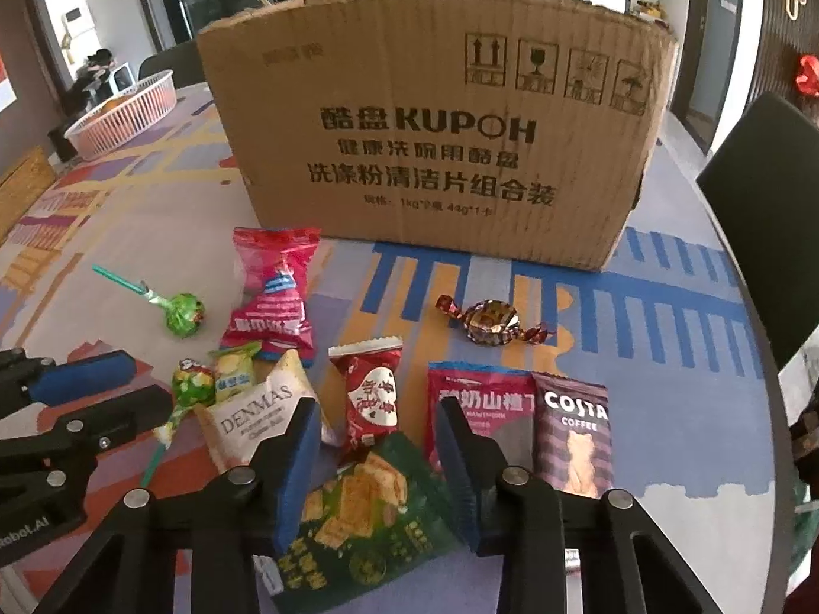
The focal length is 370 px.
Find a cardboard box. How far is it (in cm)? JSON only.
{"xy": [431, 138], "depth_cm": 15.3}
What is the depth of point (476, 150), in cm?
15.2
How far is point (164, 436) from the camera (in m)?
0.150
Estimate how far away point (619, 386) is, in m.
0.149
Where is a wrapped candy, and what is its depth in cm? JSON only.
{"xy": [490, 318], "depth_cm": 16.5}
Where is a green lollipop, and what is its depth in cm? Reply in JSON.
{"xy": [189, 383], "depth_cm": 15.4}
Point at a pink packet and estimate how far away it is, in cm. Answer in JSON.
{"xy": [274, 291], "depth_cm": 17.4}
